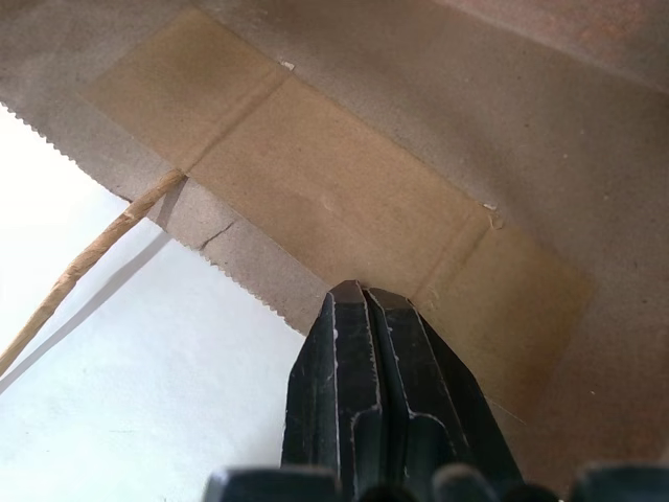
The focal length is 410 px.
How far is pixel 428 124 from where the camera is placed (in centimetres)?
12.1

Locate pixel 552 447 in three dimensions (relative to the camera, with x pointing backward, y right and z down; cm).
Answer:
(-9.1, 4.9, 4.3)

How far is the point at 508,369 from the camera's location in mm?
97

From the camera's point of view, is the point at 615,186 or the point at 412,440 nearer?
the point at 412,440

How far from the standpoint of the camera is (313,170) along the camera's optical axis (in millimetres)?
115

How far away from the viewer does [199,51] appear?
0.131 m

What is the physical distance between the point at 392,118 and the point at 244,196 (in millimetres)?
49

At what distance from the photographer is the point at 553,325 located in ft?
0.326

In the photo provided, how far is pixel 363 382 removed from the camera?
63mm

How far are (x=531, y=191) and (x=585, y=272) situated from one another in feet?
0.083

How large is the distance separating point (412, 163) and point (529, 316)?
5.1cm

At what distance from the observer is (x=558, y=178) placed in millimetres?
113

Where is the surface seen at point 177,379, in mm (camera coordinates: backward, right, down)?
(-128, -48, 39)

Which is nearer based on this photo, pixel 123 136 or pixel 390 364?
pixel 390 364

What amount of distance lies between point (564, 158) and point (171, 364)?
0.132 meters

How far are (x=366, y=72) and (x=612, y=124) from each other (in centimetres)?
7.3

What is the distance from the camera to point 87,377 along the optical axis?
0.130 m

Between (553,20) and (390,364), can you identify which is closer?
(390,364)

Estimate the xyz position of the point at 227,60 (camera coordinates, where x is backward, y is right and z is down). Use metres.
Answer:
(-0.130, -0.033, -0.061)

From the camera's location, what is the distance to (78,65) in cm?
12.9

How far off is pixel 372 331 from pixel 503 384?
0.043m
